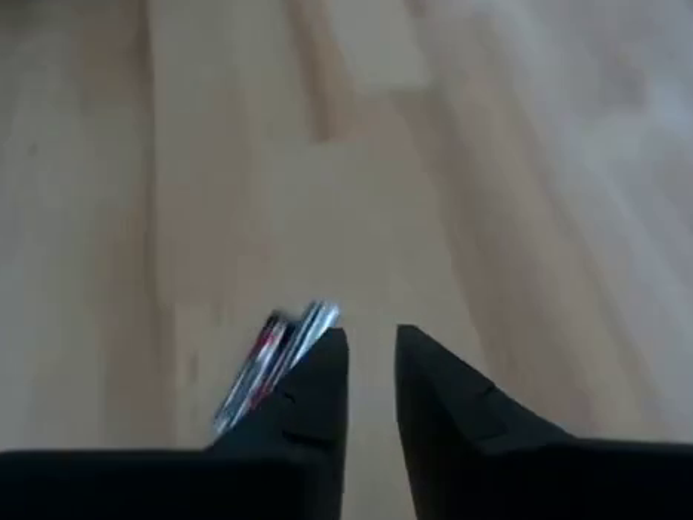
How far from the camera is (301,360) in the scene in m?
0.09

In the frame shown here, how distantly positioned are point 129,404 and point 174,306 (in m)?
0.04

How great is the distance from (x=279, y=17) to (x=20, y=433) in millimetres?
223

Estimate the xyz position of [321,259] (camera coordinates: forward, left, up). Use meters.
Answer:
(0.187, 0.010, 0.000)

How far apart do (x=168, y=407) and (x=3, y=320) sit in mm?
71

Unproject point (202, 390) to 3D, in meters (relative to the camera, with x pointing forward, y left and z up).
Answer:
(0.160, 0.049, -0.044)

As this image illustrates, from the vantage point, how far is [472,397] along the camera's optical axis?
7.2 centimetres

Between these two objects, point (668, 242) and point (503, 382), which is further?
point (668, 242)

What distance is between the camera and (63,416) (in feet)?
0.50

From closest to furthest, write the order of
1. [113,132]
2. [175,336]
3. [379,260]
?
[175,336]
[379,260]
[113,132]

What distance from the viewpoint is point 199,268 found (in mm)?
181

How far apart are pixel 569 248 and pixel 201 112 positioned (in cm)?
16.8

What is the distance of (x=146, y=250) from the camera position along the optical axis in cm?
18.3

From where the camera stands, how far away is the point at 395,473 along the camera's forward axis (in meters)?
0.15

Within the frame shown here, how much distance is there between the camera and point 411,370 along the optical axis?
84 millimetres

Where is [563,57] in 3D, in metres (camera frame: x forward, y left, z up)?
(0.251, -0.108, 0.102)

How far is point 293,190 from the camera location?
0.659 ft

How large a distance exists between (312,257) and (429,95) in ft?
0.34

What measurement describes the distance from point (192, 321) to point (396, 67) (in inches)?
6.19

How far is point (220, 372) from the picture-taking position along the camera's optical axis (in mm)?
163

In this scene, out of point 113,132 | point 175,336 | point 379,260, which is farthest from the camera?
point 113,132

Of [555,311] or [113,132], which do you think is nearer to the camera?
[555,311]

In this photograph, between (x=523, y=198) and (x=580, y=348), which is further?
(x=523, y=198)
